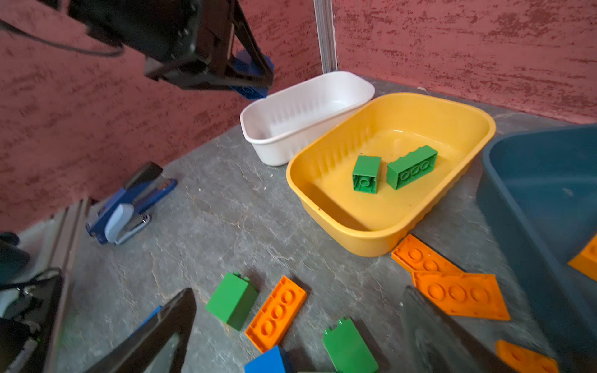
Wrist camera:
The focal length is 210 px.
in this photo, which way does the yellow-orange plastic tub at (401,122) have to slide to end up at the green brick at (233,299): right or left?
A: left
B: right
A
For the blue brick at (272,361), the stationary target, which direction must the yellow-orange plastic tub at (401,122) be moved horizontally in the image?
A: right
B: left
B
In the camera view, which way is the yellow-orange plastic tub at (401,122) from the long orange studded plastic brick at (270,324): left or right?
A: right
B: left
A
Along the camera's depth axis, is the yellow-orange plastic tub at (401,122) closer or farther than the long orange studded plastic brick at (270,324)?
A: farther
B: closer
A
can you tell me if the green brick at (233,299) is down or up from the yellow-orange plastic tub at (401,122) in the picture?
A: down
B: up
A
Relative to the photo, should the blue brick at (272,361) be pushed down or up so it arrives at the green brick at (233,299)?
A: down
B: up
B
